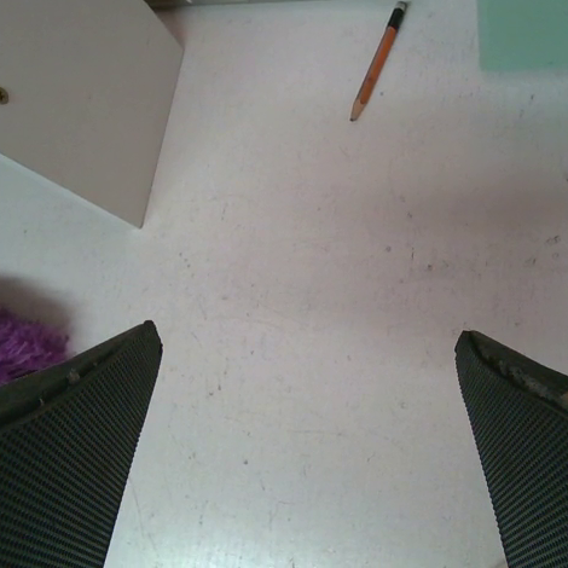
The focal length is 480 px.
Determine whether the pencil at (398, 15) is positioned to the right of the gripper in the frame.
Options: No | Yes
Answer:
Yes
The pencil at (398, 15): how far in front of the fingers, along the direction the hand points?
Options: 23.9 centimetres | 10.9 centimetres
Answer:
23.9 centimetres
